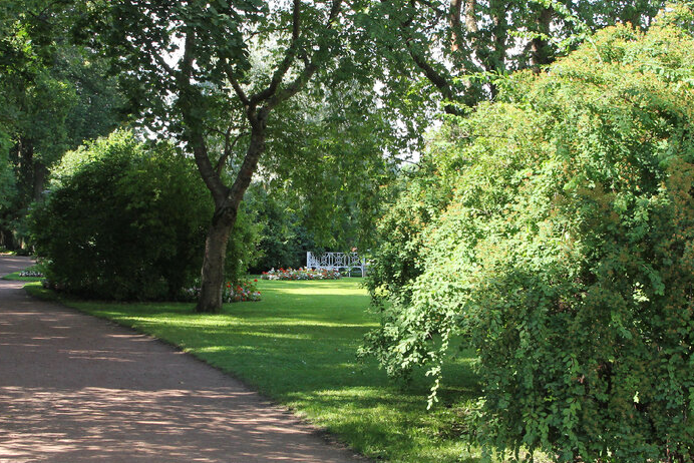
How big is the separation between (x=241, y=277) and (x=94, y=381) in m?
16.2

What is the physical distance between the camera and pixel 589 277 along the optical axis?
249 inches

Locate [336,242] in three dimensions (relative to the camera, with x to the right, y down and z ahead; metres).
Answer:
(-0.28, 0.29, 23.83)

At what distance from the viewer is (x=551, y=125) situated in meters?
7.10

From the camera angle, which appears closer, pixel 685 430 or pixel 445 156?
pixel 685 430

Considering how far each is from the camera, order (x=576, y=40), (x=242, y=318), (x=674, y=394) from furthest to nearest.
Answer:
1. (x=242, y=318)
2. (x=576, y=40)
3. (x=674, y=394)

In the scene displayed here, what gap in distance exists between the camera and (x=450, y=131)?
1146 cm

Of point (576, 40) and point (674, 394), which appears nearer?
point (674, 394)

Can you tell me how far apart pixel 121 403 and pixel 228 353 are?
4572mm

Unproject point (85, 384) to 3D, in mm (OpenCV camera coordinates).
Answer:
(-3396, 1990, 11390)

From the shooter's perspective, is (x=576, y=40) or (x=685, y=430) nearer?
(x=685, y=430)

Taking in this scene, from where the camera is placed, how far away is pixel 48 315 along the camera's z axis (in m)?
20.9

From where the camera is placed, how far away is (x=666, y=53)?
270 inches

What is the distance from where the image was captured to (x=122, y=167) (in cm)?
2580

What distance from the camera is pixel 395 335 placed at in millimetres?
8785

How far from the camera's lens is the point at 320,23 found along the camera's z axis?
59.6 ft

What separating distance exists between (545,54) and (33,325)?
38.5 feet

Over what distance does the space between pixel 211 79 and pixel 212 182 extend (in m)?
9.14

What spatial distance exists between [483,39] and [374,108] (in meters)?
4.74

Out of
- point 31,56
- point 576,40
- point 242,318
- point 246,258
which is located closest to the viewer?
point 576,40

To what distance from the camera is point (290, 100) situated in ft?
74.5

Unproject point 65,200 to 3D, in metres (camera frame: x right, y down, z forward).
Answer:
(-8.18, -0.88, 25.73)

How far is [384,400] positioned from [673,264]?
546 centimetres
